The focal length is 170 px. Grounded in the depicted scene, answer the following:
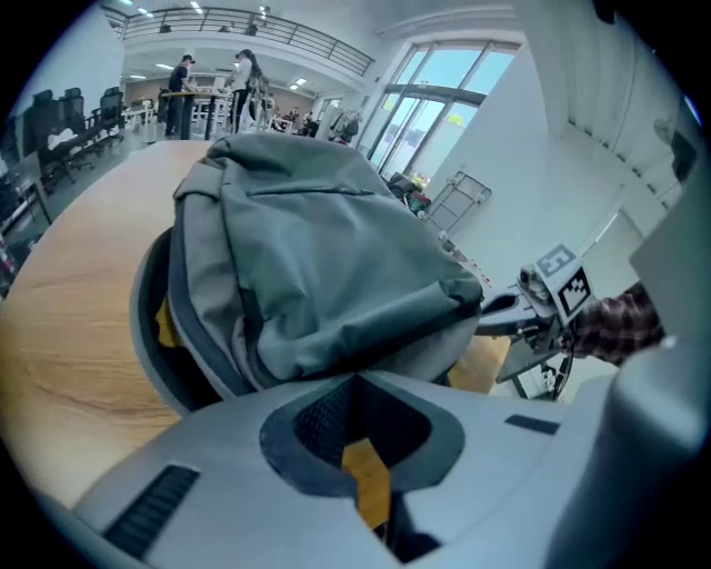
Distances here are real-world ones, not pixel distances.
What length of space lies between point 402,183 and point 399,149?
138.0 cm

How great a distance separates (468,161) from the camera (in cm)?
187.5

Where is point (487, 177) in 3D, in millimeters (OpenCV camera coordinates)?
(1852, -1530, 1716)

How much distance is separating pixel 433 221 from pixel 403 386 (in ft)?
9.11

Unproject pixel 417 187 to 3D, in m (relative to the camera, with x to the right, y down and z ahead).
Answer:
(1.073, -1.698, 2.506)

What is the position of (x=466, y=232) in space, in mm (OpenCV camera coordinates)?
(1563, -756, 2027)

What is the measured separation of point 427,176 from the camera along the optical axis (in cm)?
265.9

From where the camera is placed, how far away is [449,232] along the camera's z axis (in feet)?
7.19

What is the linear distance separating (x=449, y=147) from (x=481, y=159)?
0.85m

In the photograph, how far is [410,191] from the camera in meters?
2.52

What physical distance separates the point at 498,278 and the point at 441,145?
8.530 ft

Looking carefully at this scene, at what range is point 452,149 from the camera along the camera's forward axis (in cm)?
201.7

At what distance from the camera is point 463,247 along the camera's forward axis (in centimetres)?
206.0

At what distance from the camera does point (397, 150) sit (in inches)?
122.47

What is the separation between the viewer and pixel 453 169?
2.06 meters

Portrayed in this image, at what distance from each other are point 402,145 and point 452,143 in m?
1.22

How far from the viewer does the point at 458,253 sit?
2090mm
